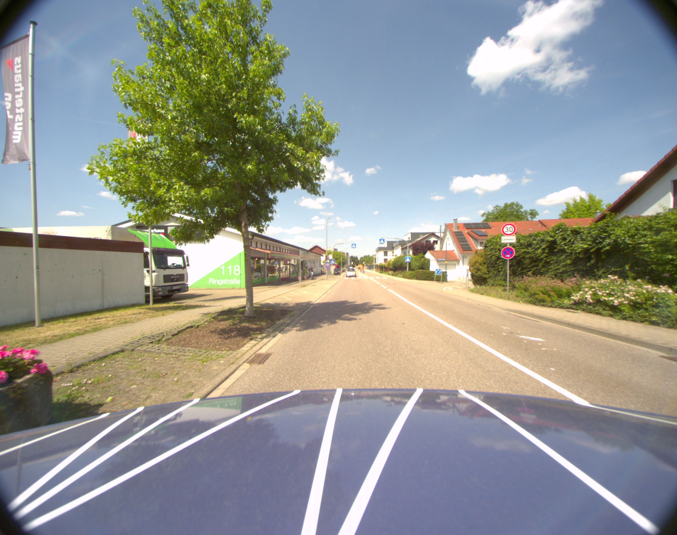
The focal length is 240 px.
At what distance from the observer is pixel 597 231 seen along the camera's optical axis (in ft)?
27.8

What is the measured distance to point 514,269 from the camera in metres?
13.1

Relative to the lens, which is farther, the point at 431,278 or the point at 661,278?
the point at 431,278

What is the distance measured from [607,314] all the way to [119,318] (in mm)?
14325

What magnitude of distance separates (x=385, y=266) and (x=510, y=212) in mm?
35076

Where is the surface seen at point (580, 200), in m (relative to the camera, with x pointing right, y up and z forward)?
(48.55, 14.02, 48.00)

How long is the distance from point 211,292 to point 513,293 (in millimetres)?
18095

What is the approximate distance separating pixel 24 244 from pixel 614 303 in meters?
15.9

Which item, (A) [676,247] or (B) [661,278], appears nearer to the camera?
(A) [676,247]

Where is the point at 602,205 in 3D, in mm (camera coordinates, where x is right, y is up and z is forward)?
(48594, 11845, 44027)

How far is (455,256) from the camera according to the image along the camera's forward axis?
32489 mm

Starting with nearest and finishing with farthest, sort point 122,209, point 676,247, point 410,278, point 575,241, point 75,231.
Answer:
point 122,209 < point 676,247 < point 575,241 < point 75,231 < point 410,278

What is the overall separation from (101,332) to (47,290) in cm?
246

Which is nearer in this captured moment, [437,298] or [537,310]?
[537,310]

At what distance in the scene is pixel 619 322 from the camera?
6469 millimetres

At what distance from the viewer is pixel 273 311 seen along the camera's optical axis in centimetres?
896

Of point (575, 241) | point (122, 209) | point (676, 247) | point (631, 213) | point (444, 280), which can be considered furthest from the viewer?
point (444, 280)

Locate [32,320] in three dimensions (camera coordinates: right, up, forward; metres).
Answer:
(-7.05, -1.16, 5.46)

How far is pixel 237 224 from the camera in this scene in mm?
6610

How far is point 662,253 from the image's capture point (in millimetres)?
6415

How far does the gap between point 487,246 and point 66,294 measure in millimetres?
19184

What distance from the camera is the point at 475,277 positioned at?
16.7 m

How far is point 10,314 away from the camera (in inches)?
227
